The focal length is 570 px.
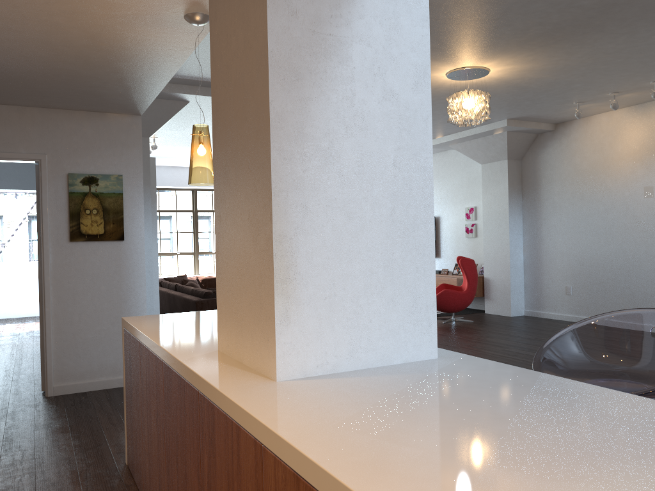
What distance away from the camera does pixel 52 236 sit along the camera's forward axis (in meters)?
4.94

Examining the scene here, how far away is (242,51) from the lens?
1.88 m

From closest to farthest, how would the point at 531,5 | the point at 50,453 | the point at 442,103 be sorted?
the point at 50,453 < the point at 531,5 < the point at 442,103

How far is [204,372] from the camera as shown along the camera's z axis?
1.83 m

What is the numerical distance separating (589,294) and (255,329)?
7.55m

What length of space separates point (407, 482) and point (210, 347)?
1.45 meters

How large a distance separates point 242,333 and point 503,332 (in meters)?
6.33

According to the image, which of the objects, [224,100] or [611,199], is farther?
[611,199]

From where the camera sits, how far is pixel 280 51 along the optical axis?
1.70 metres

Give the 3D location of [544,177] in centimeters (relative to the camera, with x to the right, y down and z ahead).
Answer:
(340, -107, 887)

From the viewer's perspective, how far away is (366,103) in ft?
6.02

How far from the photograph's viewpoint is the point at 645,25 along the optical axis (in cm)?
467

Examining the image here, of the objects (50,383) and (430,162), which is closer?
(430,162)

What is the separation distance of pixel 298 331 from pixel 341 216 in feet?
1.26

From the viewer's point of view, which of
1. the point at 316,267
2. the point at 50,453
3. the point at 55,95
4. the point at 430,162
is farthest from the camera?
the point at 55,95

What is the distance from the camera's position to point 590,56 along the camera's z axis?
5434 mm

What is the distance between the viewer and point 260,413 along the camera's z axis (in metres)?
1.37

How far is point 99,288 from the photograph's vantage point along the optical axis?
5112mm

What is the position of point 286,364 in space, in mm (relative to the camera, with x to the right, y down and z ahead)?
(-123, 357, 1697)

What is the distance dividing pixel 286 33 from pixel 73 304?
4.09 meters

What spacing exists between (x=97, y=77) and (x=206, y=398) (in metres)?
3.15

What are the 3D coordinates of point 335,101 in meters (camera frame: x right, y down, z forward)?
(0.03, -0.45, 1.78)

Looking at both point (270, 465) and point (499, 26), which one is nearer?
point (270, 465)
